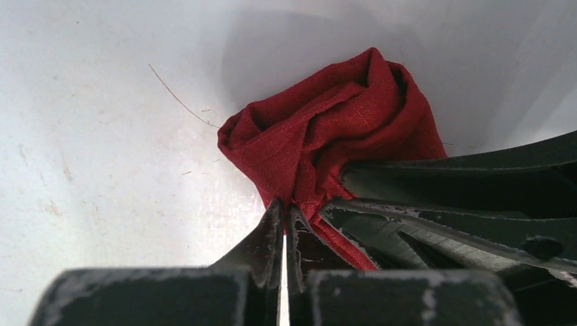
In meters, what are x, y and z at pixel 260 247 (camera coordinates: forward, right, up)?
(0.090, -0.008, -0.023)

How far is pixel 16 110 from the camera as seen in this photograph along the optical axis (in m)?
0.14

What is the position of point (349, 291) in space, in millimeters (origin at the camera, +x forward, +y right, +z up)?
(33, 6, -13)

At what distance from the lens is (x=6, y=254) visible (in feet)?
0.65

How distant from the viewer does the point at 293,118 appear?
132 mm

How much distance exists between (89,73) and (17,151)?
6.0 cm

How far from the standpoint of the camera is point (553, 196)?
0.393 feet

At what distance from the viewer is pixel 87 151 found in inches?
6.26

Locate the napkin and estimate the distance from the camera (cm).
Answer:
(331, 132), 13.4 cm

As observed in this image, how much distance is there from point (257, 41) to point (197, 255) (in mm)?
145

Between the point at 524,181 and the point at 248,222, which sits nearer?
the point at 524,181

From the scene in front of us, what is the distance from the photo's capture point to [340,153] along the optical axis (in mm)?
139

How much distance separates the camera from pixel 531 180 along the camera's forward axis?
12.1cm

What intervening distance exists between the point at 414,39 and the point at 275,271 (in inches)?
4.53

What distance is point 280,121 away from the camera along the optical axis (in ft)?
0.48

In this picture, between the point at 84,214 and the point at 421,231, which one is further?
the point at 84,214

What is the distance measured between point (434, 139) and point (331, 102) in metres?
0.05

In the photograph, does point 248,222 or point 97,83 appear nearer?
point 97,83
